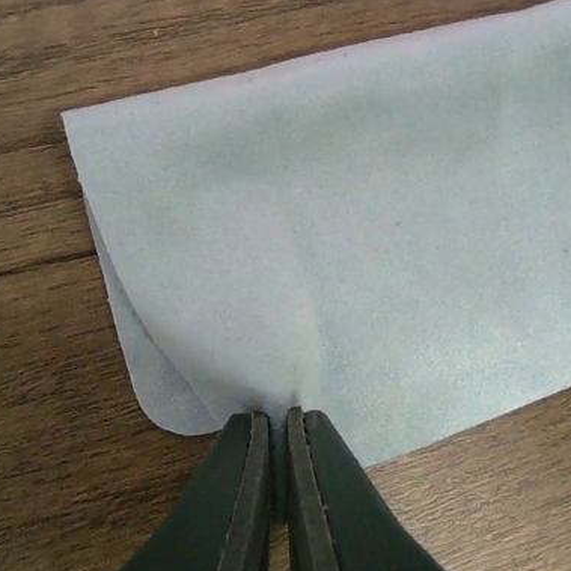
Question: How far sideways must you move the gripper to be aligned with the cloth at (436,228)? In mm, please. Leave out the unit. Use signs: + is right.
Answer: 28

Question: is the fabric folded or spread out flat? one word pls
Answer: Folded

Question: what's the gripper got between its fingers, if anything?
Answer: The edge of a pale cloth

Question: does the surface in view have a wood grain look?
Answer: Yes, the surface has a brown wood grain look.

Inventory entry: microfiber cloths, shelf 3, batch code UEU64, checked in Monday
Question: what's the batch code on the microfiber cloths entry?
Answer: The batch code is UEU64.

